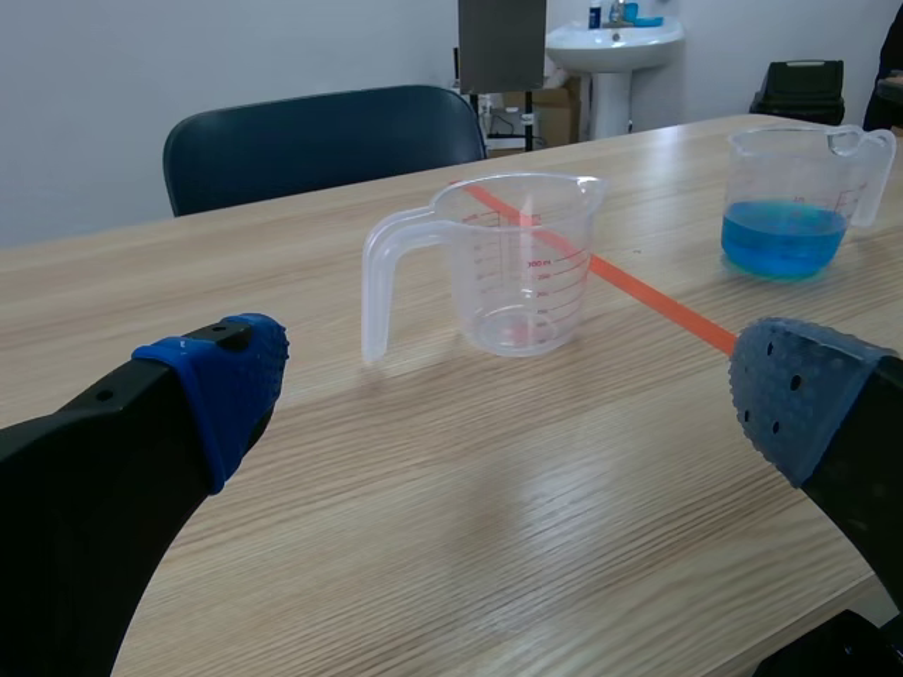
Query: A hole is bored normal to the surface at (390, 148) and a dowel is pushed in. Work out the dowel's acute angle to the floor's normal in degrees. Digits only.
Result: 65
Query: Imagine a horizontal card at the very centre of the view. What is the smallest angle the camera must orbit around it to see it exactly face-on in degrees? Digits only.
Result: 58
